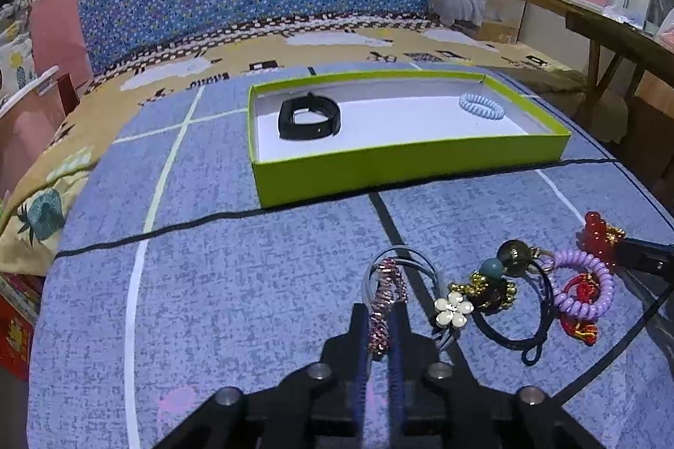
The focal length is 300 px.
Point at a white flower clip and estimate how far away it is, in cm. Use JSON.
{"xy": [453, 310], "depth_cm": 12.4}
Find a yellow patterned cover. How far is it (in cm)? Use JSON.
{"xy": [333, 50], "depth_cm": 71.1}
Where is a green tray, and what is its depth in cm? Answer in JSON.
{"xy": [407, 172], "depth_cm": 19.8}
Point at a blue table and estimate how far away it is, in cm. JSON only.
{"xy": [236, 289], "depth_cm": 14.0}
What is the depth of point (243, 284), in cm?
14.2
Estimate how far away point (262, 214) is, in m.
0.176
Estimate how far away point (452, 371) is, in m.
0.078
